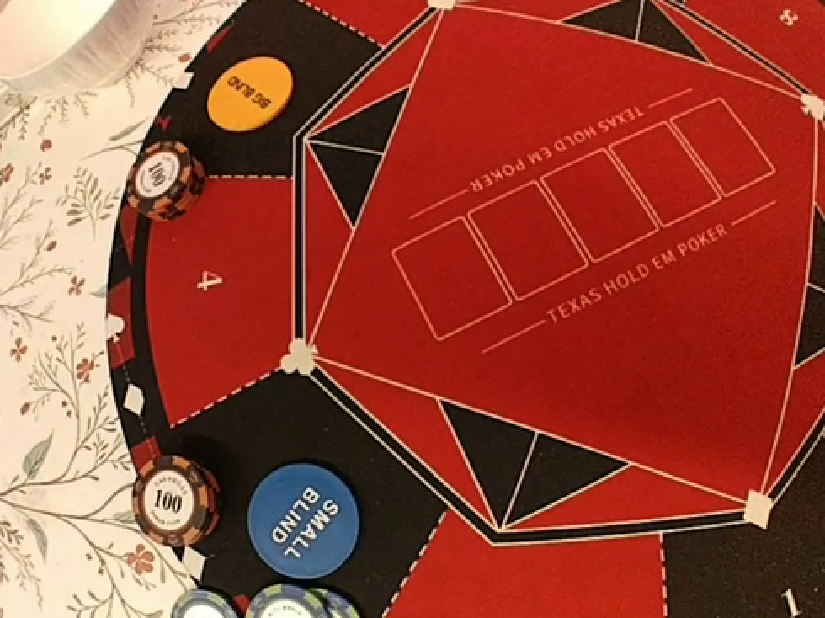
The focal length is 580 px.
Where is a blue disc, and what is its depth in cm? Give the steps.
Location: (302, 511)
Endpoints: (263, 481), (344, 562)
Apparent size = sqrt((344 - 263)**2 + (562 - 481)**2) = 115 px
True size ~ 4.8 cm
Depth = focal length * true size / apparent size = 580 * 4.8 / 115 = 24.2 cm
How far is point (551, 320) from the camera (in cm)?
22.1
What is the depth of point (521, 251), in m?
0.228
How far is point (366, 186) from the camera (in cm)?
25.1
